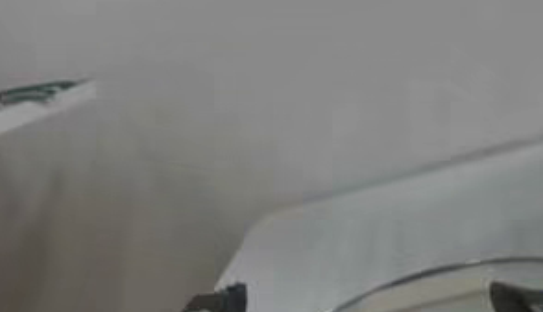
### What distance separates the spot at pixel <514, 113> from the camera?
0.646 meters

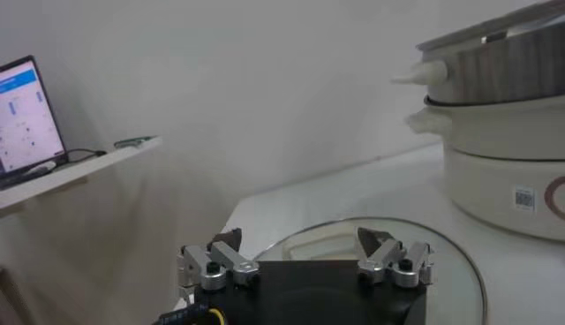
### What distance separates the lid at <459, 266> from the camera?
0.292 meters

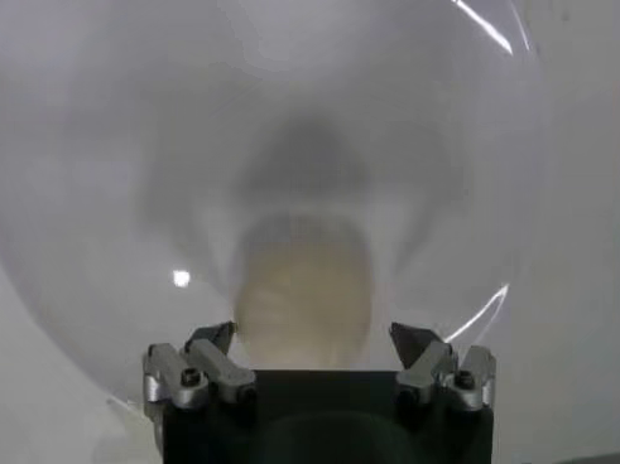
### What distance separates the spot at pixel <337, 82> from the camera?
0.248 meters

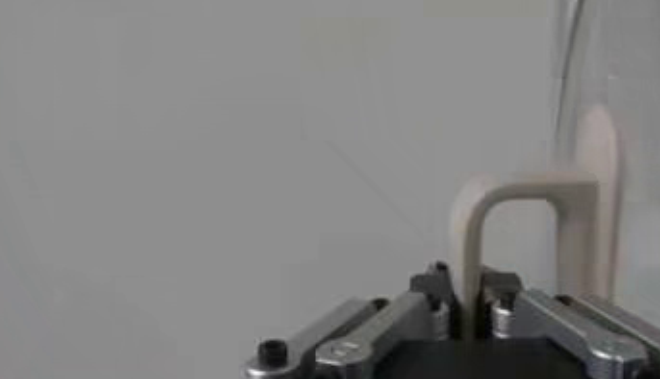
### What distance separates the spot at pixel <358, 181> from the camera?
0.610 meters

